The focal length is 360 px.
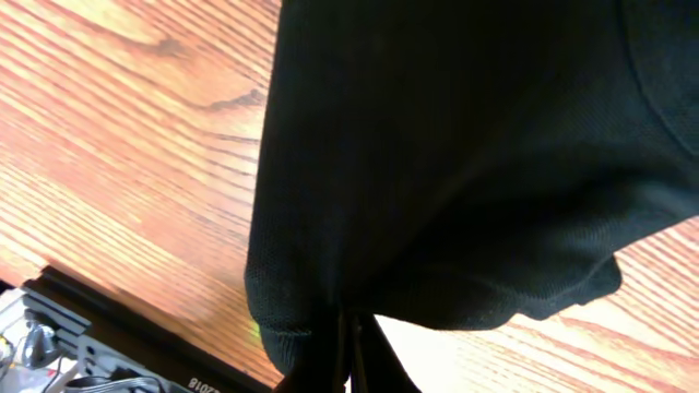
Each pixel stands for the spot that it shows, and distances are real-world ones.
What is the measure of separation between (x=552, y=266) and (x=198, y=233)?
6.61 inches

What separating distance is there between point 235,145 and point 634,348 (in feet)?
0.652

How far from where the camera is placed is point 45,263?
0.251 m

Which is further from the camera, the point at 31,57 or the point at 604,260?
the point at 31,57

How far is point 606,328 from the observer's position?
6.10 inches

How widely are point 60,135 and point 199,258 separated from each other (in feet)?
0.307

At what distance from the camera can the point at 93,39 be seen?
0.477 feet

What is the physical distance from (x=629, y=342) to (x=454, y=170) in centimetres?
11.8

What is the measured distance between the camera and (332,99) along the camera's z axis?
12.5 centimetres

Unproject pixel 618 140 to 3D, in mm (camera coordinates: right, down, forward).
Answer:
(83, -18, 109)

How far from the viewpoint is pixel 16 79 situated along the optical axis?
167 mm

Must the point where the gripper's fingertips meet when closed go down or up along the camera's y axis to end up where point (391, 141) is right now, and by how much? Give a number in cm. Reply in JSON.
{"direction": "up", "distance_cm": 5.4}

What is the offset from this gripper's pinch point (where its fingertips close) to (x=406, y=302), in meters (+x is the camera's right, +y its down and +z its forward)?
(0.023, 0.007, 0.043)

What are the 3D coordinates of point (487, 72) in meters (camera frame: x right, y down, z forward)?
(0.043, -0.039, 0.110)

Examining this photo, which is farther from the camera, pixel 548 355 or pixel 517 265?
pixel 548 355

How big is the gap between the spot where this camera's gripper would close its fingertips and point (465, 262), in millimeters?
58

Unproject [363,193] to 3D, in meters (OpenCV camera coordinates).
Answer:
(0.005, -0.001, 0.131)

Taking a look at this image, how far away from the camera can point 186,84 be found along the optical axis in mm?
145

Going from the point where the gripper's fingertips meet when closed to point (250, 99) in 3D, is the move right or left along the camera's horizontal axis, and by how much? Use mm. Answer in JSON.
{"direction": "left", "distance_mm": 39}

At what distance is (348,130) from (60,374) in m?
0.309

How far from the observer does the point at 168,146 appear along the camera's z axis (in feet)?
0.542

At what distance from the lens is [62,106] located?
16.9 cm

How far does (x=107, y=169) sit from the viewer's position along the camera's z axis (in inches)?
7.23

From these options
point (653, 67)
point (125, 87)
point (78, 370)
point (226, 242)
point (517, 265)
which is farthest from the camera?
point (78, 370)

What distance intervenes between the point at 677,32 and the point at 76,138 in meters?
0.242

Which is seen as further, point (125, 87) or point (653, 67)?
point (125, 87)

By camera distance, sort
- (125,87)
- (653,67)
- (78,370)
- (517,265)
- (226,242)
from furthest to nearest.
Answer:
(78,370)
(226,242)
(125,87)
(517,265)
(653,67)
